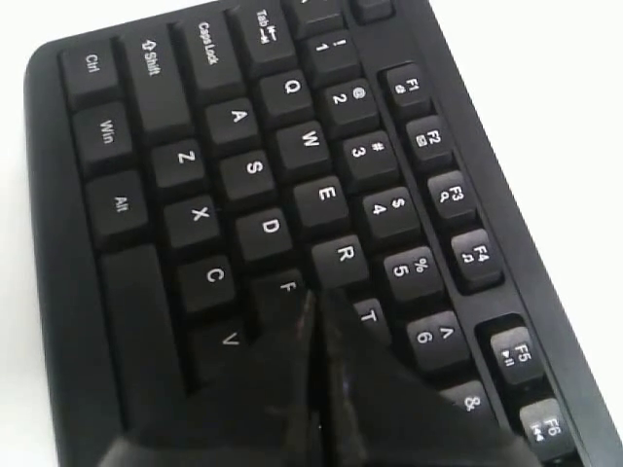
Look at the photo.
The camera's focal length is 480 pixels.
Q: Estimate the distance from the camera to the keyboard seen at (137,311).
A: Roughly 0.135 m
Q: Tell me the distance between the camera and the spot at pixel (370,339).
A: Roughly 0.090 m
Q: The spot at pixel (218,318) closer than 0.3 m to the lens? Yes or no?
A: Yes
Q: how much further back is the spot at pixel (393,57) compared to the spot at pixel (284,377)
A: Roughly 0.086 m
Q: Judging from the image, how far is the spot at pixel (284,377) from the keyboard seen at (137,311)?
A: Roughly 0.074 m
